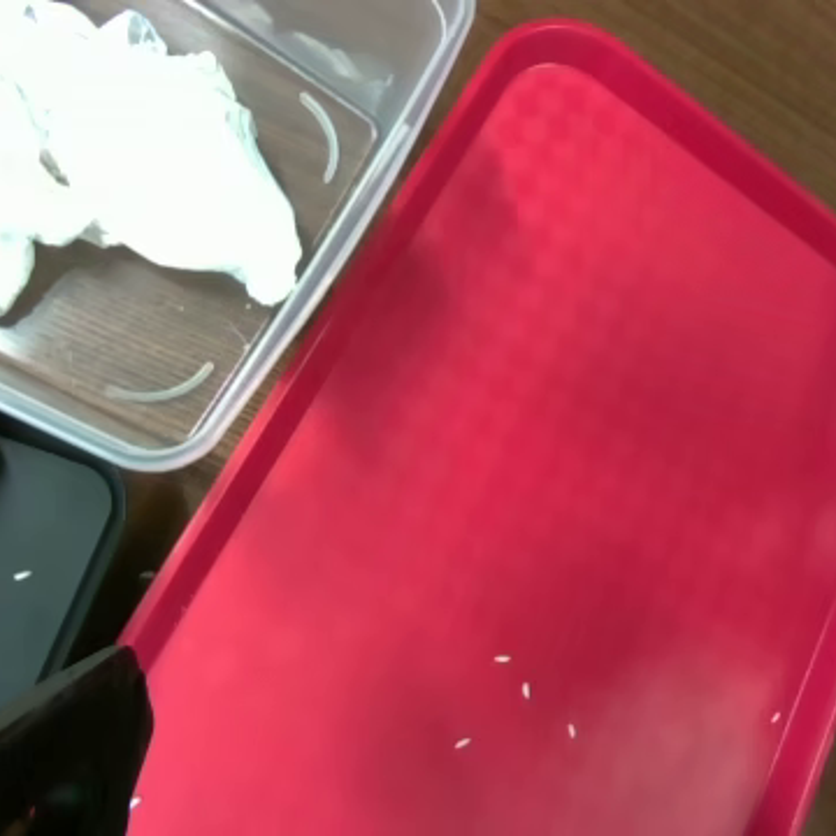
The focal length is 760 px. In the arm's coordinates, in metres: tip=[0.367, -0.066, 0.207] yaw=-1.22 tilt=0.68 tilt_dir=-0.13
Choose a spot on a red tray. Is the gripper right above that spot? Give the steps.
Red tray: pixel (577, 472)
Going straight down, the gripper lands at: (325, 571)
Offset right in the image ≈ 0.108 m
Offset up in the image ≈ 0.042 m
Image right, in the arm's axes = (cos(yaw), sin(yaw)) = (cos(-1.22), sin(-1.22)) = (0.344, -0.939)
Image up, in the arm's axes = (-sin(yaw), cos(yaw)) = (0.939, 0.344)
Move = offset right · image right + offset up · image up = 0.108 · (0.344, -0.939) + 0.042 · (0.939, 0.344) = (0.077, -0.087) m
New position = tip + move = (0.367, -0.066) + (0.077, -0.087) = (0.444, -0.153) m
Distance to move = √(0.077² + (-0.087)²) = 0.116 m
Lined up (within 0.02 m)? 0.116 ≥ 0.02, so no
